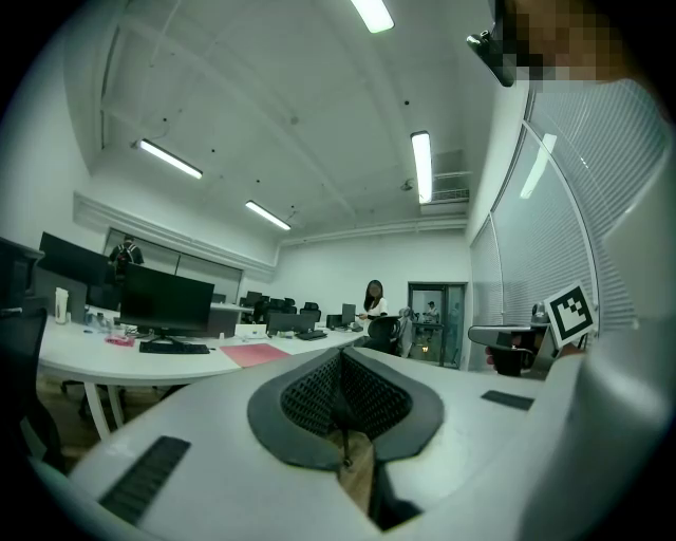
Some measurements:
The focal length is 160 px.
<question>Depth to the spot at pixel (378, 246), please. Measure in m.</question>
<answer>3.59</answer>
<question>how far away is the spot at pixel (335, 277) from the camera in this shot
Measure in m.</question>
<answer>3.90</answer>
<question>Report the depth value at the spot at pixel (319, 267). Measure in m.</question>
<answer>4.16</answer>
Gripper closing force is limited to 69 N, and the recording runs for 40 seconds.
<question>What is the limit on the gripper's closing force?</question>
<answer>The gripper's closing force is limited to 69 N.</answer>
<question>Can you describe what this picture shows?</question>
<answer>It is a wide fisheye view of a white-walled office with desks, black monitors and chairs, a few people in the background, and part of a gripper device close to the camera.</answer>
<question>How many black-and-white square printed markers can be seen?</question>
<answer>There is one black-and-white square marker.</answer>
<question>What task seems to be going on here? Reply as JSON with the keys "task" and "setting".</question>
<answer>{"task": "unclear; a gripper device is being held up in the room, with no object clearly being handled", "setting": "office"}</answer>
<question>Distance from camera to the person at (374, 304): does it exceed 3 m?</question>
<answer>no</answer>
